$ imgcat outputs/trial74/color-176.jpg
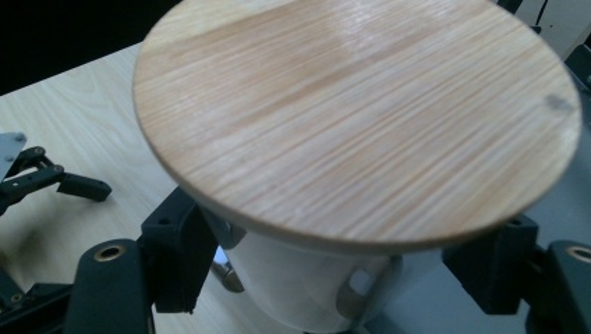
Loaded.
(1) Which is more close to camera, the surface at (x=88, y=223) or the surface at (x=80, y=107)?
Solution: the surface at (x=88, y=223)
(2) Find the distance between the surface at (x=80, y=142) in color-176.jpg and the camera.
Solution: 349mm
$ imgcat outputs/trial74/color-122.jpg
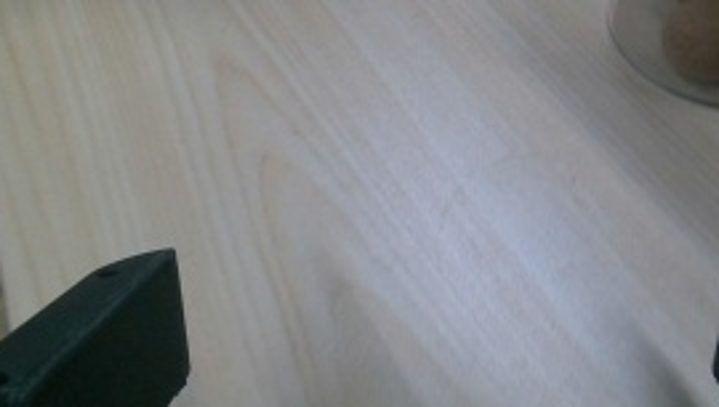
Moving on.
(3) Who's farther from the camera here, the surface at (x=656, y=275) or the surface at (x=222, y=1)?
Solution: the surface at (x=222, y=1)
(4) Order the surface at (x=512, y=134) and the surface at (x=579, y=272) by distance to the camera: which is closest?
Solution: the surface at (x=579, y=272)
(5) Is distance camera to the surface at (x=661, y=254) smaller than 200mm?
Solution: yes
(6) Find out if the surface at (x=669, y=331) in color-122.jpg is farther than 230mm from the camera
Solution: no
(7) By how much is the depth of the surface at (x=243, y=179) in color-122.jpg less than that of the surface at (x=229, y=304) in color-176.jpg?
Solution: 78mm
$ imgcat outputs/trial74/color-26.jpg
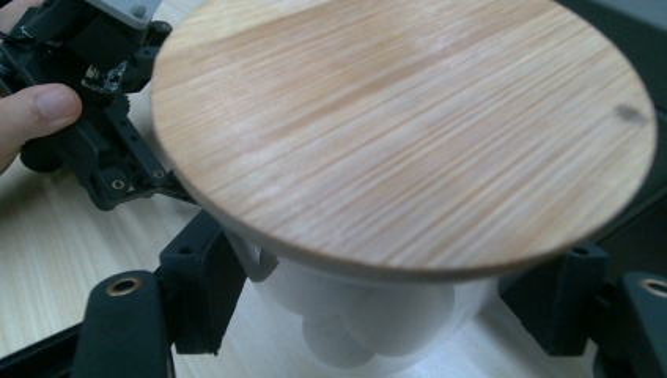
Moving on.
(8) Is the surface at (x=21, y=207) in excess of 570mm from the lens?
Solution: no
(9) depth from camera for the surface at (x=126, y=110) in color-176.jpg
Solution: 383mm
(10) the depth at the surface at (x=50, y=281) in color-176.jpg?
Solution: 254mm
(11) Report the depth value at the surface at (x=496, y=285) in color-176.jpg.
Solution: 71mm
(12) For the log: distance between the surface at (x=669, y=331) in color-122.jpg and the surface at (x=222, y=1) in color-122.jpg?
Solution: 183mm
